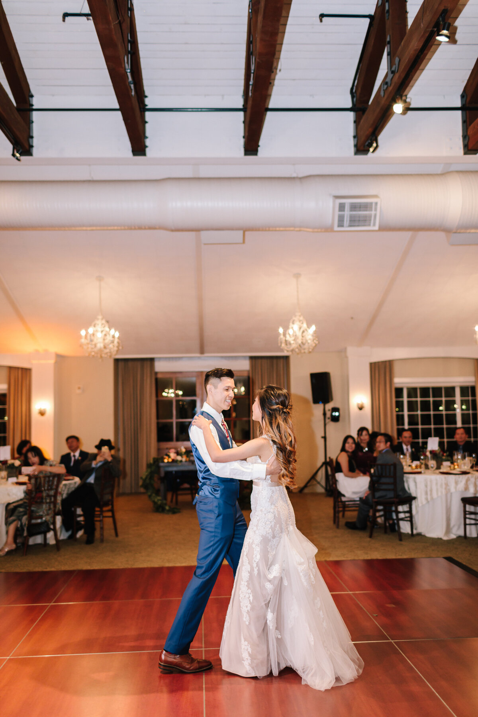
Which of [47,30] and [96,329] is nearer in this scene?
[47,30]

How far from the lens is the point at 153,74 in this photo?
474 cm

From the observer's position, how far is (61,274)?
778 cm

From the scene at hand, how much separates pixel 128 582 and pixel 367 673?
2.52m

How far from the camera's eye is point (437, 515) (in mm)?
6523

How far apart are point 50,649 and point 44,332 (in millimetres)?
6980

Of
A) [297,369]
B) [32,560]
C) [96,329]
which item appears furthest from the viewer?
[297,369]

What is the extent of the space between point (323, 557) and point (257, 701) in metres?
3.06

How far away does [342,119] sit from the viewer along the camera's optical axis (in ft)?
16.5

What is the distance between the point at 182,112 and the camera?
4.95m

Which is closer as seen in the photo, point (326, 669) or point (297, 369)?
point (326, 669)

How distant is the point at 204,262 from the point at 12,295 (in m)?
3.20

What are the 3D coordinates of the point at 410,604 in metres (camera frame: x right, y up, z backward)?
(1.33, -1.91, -4.04)

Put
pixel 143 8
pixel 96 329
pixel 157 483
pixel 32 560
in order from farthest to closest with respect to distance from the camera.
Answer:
pixel 157 483, pixel 96 329, pixel 32 560, pixel 143 8

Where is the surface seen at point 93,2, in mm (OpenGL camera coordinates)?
(-861, 2109, -3086)

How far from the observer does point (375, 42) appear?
4.30 m

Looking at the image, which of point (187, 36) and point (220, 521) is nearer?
point (220, 521)

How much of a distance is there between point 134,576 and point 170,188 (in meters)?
3.71

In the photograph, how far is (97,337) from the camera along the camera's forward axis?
24.2 ft

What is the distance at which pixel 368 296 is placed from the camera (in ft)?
28.2

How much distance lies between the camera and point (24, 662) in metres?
3.22

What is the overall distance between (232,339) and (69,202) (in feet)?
18.3

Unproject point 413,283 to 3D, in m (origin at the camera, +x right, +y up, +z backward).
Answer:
(2.75, 1.19, -8.21)
